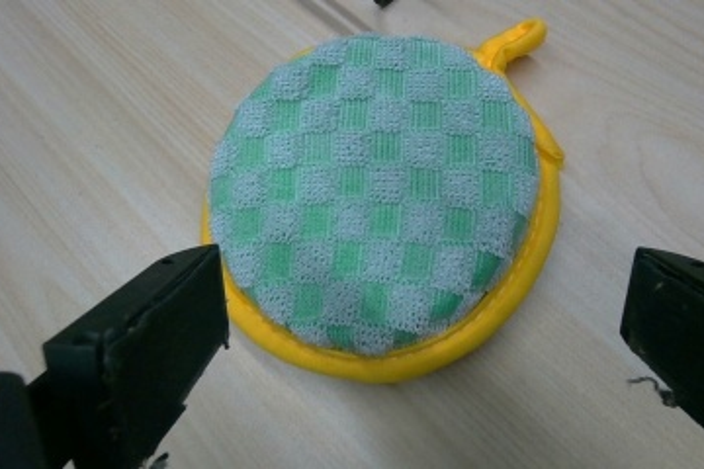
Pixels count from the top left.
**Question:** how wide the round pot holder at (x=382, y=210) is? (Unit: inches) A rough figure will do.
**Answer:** About 4 in.

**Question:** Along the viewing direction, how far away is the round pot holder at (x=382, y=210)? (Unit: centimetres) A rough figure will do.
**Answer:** That's 13 cm.

